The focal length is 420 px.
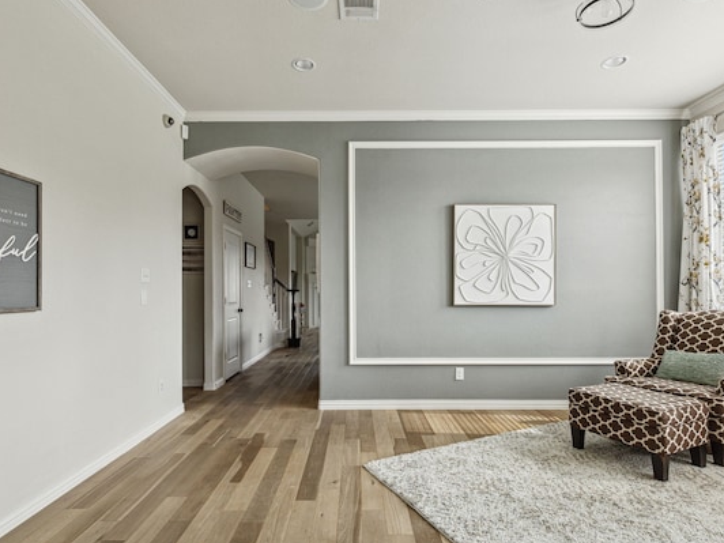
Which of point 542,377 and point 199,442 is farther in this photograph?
point 542,377

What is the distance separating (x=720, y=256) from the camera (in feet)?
12.4

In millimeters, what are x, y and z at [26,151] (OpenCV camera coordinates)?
(-1708, -610, 2090)

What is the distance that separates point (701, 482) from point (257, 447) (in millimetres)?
2824

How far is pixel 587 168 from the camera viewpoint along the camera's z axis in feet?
13.3

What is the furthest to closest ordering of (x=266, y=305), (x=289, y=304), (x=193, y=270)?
1. (x=289, y=304)
2. (x=266, y=305)
3. (x=193, y=270)

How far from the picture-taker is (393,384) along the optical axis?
13.3 feet

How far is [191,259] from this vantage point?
16.4 feet

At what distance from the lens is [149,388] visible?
334cm

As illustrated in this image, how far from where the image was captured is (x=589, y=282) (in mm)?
4068

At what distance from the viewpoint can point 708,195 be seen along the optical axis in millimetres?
3797

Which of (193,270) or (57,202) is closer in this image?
(57,202)

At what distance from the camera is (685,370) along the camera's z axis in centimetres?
308

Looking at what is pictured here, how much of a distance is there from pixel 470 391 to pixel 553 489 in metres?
1.65

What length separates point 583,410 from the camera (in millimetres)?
2889

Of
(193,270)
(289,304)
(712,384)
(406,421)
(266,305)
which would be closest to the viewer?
(712,384)

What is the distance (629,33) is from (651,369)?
8.03 feet

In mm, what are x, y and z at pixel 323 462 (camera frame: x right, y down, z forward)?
(-264, 1287, 2839)

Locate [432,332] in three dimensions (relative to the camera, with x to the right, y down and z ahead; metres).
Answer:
(0.68, 0.59, 4.06)

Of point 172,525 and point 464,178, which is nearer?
point 172,525

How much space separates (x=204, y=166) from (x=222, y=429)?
258 centimetres

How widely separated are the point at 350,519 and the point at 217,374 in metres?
3.24

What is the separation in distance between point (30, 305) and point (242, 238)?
157 inches
